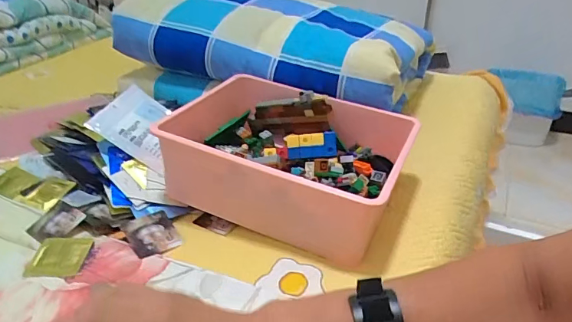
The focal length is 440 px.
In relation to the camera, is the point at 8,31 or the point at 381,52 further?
the point at 8,31

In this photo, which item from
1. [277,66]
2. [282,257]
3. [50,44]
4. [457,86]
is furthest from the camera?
[50,44]

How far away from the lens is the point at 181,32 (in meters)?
0.79

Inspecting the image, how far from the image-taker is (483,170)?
809mm

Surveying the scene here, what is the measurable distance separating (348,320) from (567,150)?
5.702 feet

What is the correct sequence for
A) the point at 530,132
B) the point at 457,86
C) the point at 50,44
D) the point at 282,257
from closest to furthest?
1. the point at 282,257
2. the point at 457,86
3. the point at 50,44
4. the point at 530,132

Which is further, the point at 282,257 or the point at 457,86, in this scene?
the point at 457,86

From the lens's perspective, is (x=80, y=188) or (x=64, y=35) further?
(x=64, y=35)

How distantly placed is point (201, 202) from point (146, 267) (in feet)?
0.36

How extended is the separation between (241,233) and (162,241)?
0.10m

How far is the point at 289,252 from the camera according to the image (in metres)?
0.54

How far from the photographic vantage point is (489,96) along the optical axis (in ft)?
3.45

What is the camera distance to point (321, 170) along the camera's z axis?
0.54 m

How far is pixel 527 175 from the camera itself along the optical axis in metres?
1.62

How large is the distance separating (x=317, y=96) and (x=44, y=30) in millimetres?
921

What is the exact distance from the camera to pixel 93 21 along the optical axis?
1.34 meters

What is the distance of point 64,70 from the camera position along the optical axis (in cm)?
112.2

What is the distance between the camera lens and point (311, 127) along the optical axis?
64.7cm

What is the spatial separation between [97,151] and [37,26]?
0.73 meters

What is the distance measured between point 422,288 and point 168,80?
63.7 centimetres

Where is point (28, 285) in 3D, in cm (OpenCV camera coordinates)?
(-29.1, 14.1, 49.7)

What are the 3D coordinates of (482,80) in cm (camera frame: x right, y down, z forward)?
(47.7, -19.4, 106.3)

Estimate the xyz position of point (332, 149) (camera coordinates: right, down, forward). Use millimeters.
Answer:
(61, -16, 576)
